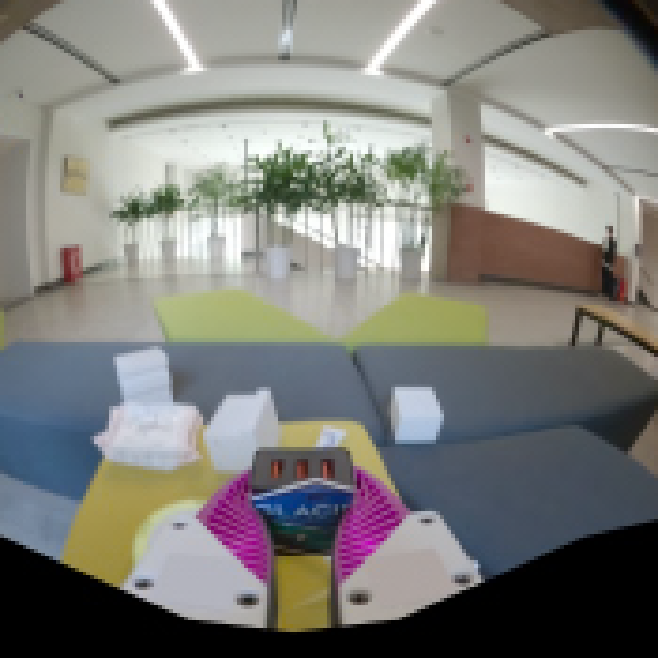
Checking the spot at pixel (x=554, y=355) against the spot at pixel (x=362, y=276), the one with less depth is the spot at pixel (x=554, y=355).
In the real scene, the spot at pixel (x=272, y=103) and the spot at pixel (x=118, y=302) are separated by 4.60 meters, point to point.
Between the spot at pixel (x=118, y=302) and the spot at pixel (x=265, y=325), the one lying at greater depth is the spot at pixel (x=118, y=302).
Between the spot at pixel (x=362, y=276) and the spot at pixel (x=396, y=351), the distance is 3.63 meters.
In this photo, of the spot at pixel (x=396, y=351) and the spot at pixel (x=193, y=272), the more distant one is the spot at pixel (x=193, y=272).
